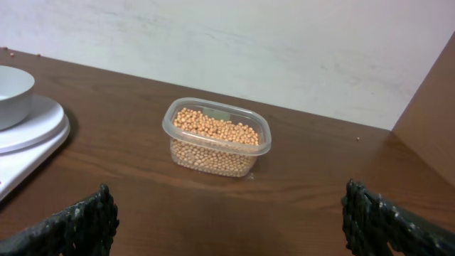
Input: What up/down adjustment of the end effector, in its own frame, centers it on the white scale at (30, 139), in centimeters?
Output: down 5.7
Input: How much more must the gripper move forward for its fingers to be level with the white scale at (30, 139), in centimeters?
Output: 17.0
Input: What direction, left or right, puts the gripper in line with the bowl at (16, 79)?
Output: left
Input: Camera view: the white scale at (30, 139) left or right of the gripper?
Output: left
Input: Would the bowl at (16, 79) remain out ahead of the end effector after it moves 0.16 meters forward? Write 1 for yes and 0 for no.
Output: 1
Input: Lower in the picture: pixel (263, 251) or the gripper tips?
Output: pixel (263, 251)
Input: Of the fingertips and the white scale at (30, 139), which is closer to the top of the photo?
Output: the white scale at (30, 139)
